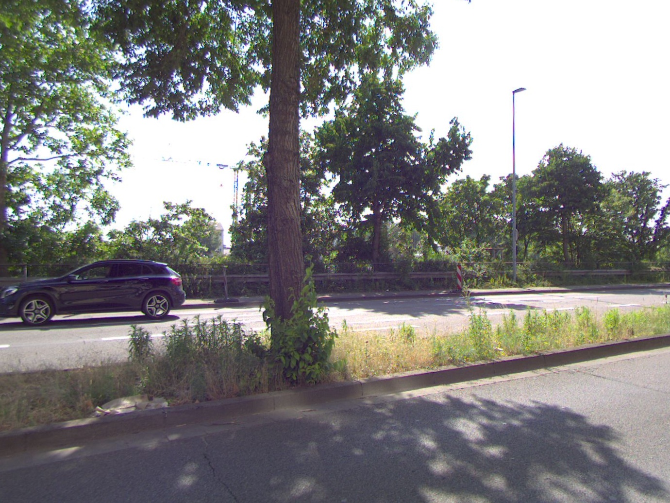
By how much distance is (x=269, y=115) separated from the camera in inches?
236

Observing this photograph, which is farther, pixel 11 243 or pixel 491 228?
pixel 491 228

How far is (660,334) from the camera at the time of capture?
8.39 metres

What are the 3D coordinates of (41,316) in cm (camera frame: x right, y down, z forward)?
(-696, 149, 1120)

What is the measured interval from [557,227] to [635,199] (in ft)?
29.6

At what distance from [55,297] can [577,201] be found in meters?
27.4

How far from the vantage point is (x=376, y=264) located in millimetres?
22968

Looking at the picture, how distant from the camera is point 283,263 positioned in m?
5.75

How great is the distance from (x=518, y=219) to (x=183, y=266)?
932 inches

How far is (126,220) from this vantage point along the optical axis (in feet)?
63.6

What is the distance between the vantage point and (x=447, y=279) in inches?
929

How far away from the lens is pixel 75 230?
18.0m

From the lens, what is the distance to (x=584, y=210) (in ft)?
107

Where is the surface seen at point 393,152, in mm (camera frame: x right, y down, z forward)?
(2689, -4446, 22279)

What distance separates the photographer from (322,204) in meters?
27.0

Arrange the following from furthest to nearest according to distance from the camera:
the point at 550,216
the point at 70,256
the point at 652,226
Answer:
the point at 652,226 → the point at 550,216 → the point at 70,256

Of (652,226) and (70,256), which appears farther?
(652,226)

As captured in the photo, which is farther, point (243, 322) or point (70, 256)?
point (70, 256)

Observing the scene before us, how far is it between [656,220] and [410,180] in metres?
25.8

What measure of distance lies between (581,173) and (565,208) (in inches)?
95.8

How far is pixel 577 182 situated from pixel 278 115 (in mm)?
27772

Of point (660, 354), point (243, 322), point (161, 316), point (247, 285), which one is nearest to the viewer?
point (660, 354)

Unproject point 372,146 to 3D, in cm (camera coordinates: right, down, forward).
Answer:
(177, -486, 2285)
